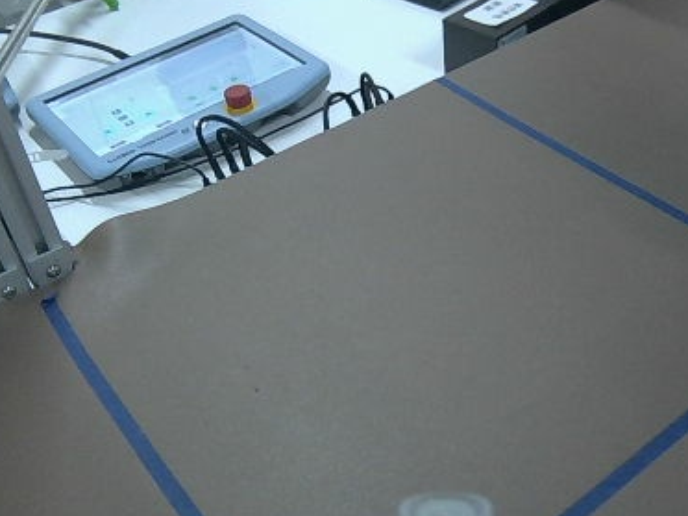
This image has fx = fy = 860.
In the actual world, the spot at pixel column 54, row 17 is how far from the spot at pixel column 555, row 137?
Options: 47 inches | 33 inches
33 inches
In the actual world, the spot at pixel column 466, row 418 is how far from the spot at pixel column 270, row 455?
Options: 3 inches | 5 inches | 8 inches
5 inches
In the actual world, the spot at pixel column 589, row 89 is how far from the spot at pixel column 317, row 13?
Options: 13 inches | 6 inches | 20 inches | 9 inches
20 inches
